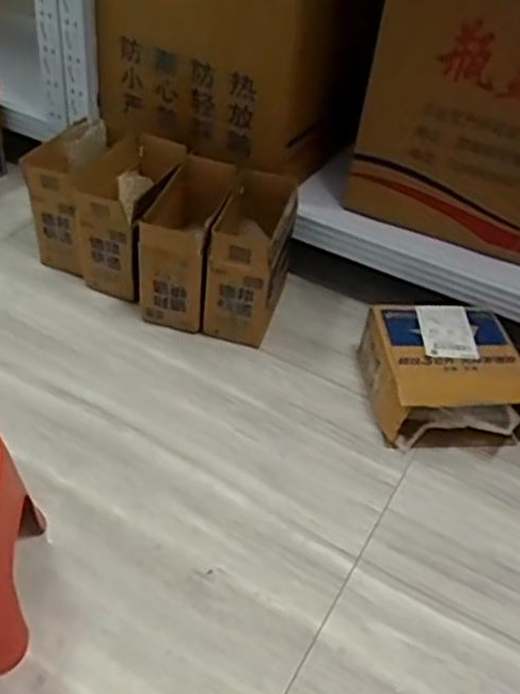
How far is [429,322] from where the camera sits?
3.613 ft

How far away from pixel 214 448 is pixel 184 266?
29.2 cm

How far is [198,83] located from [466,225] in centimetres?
49.8

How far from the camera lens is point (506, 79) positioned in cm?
102.8

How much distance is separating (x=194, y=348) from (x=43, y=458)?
305 millimetres

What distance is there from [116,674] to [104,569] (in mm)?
124

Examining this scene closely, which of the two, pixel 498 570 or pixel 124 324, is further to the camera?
pixel 124 324

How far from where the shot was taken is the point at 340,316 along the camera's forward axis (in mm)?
1253

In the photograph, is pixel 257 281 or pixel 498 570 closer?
pixel 498 570

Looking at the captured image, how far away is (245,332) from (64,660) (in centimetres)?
55.0

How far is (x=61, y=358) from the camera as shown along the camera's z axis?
3.636ft

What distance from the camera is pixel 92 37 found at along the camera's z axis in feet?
4.202

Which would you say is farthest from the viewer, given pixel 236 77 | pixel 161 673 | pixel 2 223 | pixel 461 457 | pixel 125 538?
pixel 2 223

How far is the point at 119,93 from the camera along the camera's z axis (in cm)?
132.7

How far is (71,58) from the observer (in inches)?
51.49

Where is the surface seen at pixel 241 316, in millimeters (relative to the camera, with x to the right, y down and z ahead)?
(-28, -47, 1130)

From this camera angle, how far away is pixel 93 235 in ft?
3.831

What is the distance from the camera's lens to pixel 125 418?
3.410ft

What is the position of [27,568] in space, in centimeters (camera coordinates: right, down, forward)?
(-26.8, 25.5, 83.7)

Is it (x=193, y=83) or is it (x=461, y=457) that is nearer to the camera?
(x=461, y=457)

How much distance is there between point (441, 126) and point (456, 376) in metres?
0.378

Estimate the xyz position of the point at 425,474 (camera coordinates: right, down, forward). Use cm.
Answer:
(22.8, 17.6, 101.6)

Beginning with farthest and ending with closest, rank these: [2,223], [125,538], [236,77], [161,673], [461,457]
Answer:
[2,223] > [236,77] > [461,457] > [125,538] > [161,673]
